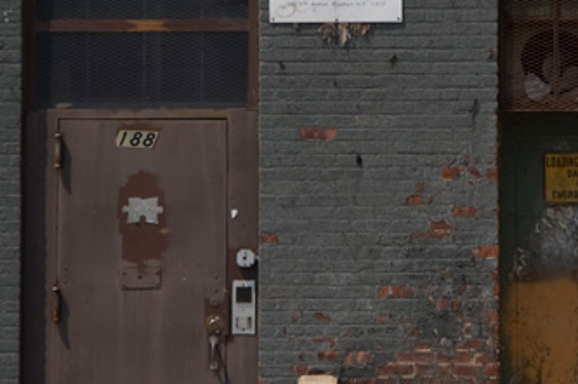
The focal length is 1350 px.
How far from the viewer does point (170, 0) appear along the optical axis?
782 centimetres

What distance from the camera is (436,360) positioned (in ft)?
24.7

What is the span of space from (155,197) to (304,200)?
866 mm

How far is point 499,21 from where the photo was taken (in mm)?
7586

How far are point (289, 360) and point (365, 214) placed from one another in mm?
913

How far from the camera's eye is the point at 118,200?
7.79 meters

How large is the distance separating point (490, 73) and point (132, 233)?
222 cm

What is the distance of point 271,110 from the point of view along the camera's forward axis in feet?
24.9

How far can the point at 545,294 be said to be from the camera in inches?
305

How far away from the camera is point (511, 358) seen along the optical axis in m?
7.75

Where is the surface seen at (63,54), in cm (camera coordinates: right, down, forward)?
(-129, -79, 786)

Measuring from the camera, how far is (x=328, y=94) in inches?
298

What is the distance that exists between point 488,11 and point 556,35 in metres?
0.43

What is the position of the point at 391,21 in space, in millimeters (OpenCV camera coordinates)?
(575, -957, 7548)

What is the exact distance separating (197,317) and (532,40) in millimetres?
2474

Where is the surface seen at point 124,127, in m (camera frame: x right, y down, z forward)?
(-0.94, -0.37, 7.81)

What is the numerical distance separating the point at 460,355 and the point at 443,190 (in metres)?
0.92

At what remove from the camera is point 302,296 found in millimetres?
7573
